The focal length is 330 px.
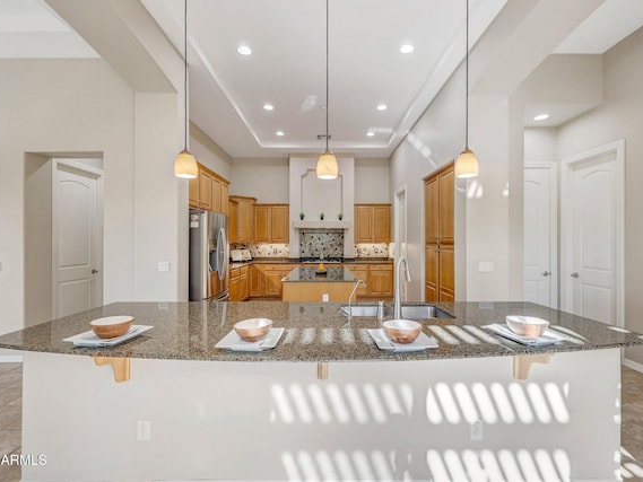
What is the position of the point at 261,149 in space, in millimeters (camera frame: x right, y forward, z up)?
(-1221, 6719, 1879)

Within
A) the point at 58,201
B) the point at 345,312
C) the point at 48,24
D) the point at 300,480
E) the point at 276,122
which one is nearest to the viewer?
the point at 300,480

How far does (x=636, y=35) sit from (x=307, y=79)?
336 centimetres

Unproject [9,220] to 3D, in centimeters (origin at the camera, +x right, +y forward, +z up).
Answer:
(-334, 356, 22)

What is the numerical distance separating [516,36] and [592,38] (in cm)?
171

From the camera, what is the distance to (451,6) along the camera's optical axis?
2.66 metres

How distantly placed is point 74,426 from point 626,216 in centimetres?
490

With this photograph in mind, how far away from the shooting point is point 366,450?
1.67 metres

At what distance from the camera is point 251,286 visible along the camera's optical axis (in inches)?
270

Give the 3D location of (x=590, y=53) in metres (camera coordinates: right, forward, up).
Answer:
(2.97, 3.56, 2.07)

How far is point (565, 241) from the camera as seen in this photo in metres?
4.14

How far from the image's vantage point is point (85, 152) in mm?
3561

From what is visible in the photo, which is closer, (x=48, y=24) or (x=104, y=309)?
(x=104, y=309)

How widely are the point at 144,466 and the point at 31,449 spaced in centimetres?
59

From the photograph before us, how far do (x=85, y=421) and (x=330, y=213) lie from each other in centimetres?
589

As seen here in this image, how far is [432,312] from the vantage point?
2254 mm

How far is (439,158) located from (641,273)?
232 centimetres

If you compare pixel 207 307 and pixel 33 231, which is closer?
pixel 207 307

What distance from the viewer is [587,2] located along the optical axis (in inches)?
80.7

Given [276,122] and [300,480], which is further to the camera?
[276,122]

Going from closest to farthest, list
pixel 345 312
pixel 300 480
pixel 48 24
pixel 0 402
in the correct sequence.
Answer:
pixel 300 480
pixel 345 312
pixel 0 402
pixel 48 24

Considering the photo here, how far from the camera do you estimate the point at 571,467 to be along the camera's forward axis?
5.54 ft

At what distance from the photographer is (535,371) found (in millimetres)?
1692
